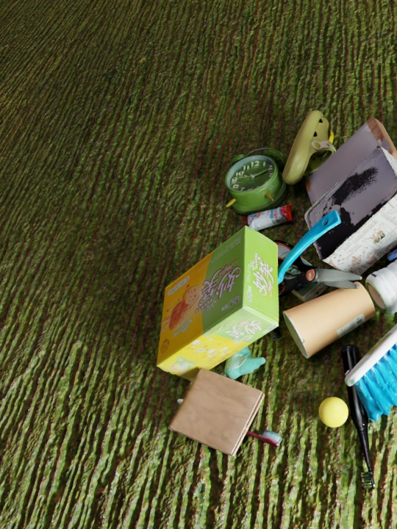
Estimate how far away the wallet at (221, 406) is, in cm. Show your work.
Opposite edges: (185, 396), (250, 425)
Physical span ≈ 10.3 cm
Span in the image = √((250 - 185)² + (425 - 396)²) = 71 px
Focal length ≈ 670 px
Distance from the camera = focal length × physical span / span in the image = 670 × 10.3 / 71 = 97.2 cm
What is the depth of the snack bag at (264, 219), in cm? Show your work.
Opposite edges: (245, 225), (292, 212)
Physical span ≈ 8.7 cm
Span in the image = √((292 - 245)² + (225 - 212)²) = 49 px
Distance from the camera = focal length × physical span / span in the image = 670 × 8.7 / 49 = 119.0 cm
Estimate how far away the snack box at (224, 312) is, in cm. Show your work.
Opposite edges: (157, 355), (278, 265)
Physical span ≈ 23.0 cm
Span in the image = √((278 - 157)² + (355 - 265)²) = 151 px
Distance from the camera = focal length × physical span / span in the image = 670 × 23.0 / 151 = 102.1 cm
